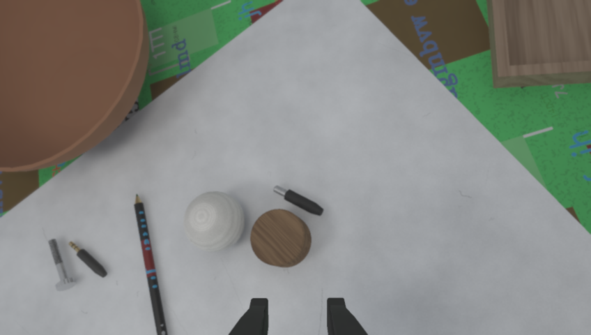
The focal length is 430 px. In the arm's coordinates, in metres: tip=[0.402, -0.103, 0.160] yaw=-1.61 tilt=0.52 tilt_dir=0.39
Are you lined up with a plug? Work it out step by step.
Plug: pixel (299, 200)
Going straight down, the gripper lands at: (350, 303)
Offset right in the image ≈ -0.033 m
Offset up in the image ≈ 0.070 m
Image right, in the arm's axes = (cos(yaw), sin(yaw)) = (cos(-1.61), sin(-1.61)) = (-0.039, -0.999)
Image up, in the arm's axes = (-sin(yaw), cos(yaw)) = (0.999, -0.039)
Move = offset right * image right + offset up * image up = -0.033 * (-0.039, -0.999) + 0.070 * (0.999, -0.039) = (0.071, 0.030) m
Goal = tip + move = (0.402, -0.103) + (0.071, 0.030) = (0.473, -0.073) m
Length of the move = sqrt(0.071^2 + 0.030^2) = 0.077 m
Lined up (within 0.02 m)? 0.077 >= 0.02, so no
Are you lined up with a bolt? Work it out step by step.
Bolt: pixel (60, 268)
Going straight down, the gripper lands at: (350, 303)
Offset right in the image ≈ -0.226 m
Offset up in the image ≈ 0.026 m
Image right, in the arm's axes = (cos(yaw), sin(yaw)) = (cos(-1.61), sin(-1.61)) = (-0.039, -0.999)
Image up, in the arm's axes = (-sin(yaw), cos(yaw)) = (0.999, -0.039)
Move = offset right * image right + offset up * image up = -0.226 * (-0.039, -0.999) + 0.026 * (0.999, -0.039) = (0.035, 0.225) m
Goal = tip + move = (0.402, -0.103) + (0.035, 0.225) = (0.437, 0.122) m
Length of the move = sqrt(0.035^2 + 0.225^2) = 0.228 m
Lined up (within 0.02 m)? 0.228 >= 0.02, so no
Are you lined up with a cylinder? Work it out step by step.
Cylinder: pixel (280, 239)
Going straight down, the gripper lands at: (350, 303)
Offset right in the image ≈ -0.043 m
Offset up in the image ≈ 0.041 m
Image right, in the arm's axes = (cos(yaw), sin(yaw)) = (cos(-1.61), sin(-1.61)) = (-0.039, -0.999)
Image up, in the arm's axes = (-sin(yaw), cos(yaw)) = (0.999, -0.039)
Move = offset right * image right + offset up * image up = -0.043 * (-0.039, -0.999) + 0.041 * (0.999, -0.039) = (0.043, 0.041) m
Goal = tip + move = (0.402, -0.103) + (0.043, 0.041) = (0.445, -0.062) m
Length of the move = sqrt(0.043^2 + 0.041^2) = 0.059 m
Lined up (within 0.02 m)? 0.059 >= 0.02, so no
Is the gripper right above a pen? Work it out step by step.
Pen: pixel (150, 268)
Going straight down, the gripper lands at: (350, 303)
Offset right in the image ≈ -0.149 m
Offset up in the image ≈ 0.025 m
Image right, in the arm's axes = (cos(yaw), sin(yaw)) = (cos(-1.61), sin(-1.61)) = (-0.039, -0.999)
Image up, in the arm's axes = (-sin(yaw), cos(yaw)) = (0.999, -0.039)
Move = offset right * image right + offset up * image up = -0.149 * (-0.039, -0.999) + 0.025 * (0.999, -0.039) = (0.031, 0.148) m
Goal = tip + move = (0.402, -0.103) + (0.031, 0.148) = (0.433, 0.045) m
Length of the move = sqrt(0.031^2 + 0.148^2) = 0.151 m
Lined up (within 0.02 m)? 0.151 >= 0.02, so no
